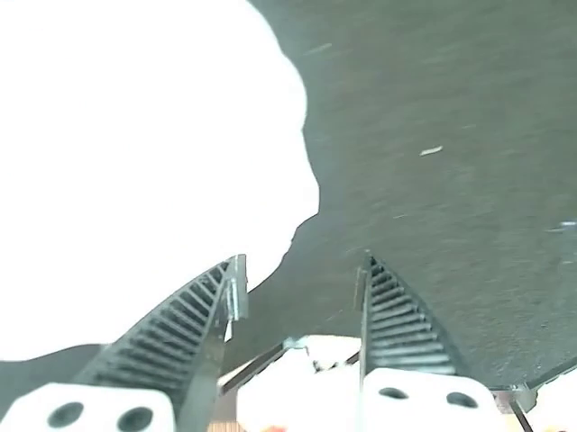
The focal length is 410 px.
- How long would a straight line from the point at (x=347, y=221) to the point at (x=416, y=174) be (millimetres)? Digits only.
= 37
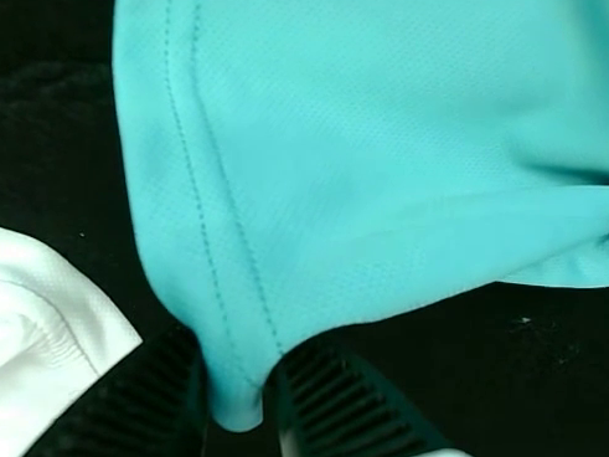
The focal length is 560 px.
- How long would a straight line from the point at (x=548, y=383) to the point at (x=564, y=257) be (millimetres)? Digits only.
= 75
